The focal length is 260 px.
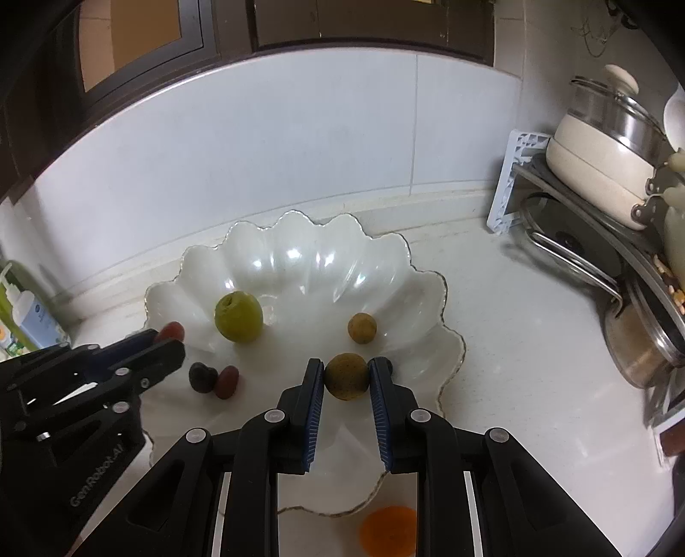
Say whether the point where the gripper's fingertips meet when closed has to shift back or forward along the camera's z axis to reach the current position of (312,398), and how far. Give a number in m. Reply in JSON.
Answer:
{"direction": "back", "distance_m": 0.038}

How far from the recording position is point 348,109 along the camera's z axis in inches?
9.35

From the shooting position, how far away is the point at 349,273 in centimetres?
27.2

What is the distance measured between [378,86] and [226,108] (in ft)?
0.54

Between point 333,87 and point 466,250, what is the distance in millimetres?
268

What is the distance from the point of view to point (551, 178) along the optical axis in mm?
221

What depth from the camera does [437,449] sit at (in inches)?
2.43

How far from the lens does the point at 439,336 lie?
185 millimetres

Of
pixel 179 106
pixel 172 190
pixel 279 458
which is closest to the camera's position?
pixel 279 458

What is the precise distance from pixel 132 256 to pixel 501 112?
0.56 metres

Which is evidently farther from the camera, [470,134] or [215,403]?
[470,134]

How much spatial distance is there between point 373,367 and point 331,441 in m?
0.11

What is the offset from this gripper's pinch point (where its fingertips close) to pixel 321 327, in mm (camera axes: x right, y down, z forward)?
(-25, -5, 127)

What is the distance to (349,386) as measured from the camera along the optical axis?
0.11 meters

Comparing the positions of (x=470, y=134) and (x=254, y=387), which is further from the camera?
(x=470, y=134)

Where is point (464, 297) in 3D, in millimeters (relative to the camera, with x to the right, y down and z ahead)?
(136, 3, 282)

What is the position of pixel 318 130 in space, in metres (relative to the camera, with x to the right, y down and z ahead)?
(-0.030, -0.179, 0.249)

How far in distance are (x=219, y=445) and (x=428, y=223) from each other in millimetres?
378

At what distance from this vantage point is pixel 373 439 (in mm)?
171

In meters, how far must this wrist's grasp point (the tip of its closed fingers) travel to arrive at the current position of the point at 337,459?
0.09

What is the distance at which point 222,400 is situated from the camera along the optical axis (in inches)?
8.12

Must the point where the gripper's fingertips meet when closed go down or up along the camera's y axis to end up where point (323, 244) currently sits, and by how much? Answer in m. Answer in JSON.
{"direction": "up", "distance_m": 0.090}

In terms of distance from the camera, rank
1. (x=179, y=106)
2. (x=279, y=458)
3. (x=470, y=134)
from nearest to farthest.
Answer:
1. (x=279, y=458)
2. (x=179, y=106)
3. (x=470, y=134)

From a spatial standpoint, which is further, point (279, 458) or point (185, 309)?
point (185, 309)

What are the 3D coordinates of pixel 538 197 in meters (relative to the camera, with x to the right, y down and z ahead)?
(0.328, -0.166, 0.339)

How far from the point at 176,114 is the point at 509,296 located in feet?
1.41

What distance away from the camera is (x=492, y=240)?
351 mm
